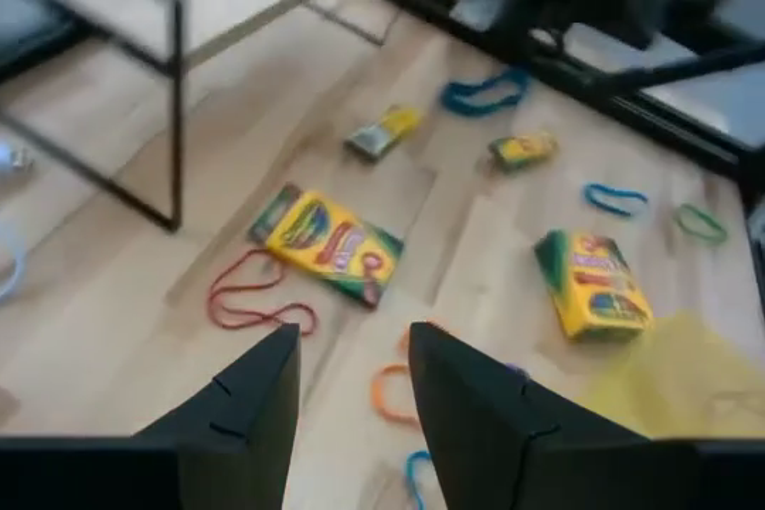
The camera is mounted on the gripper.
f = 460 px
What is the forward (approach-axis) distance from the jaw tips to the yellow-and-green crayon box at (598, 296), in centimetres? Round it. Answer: 26 cm.
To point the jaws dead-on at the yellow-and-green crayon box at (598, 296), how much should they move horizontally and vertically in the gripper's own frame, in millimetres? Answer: You'd move 227 mm right and 106 mm down.
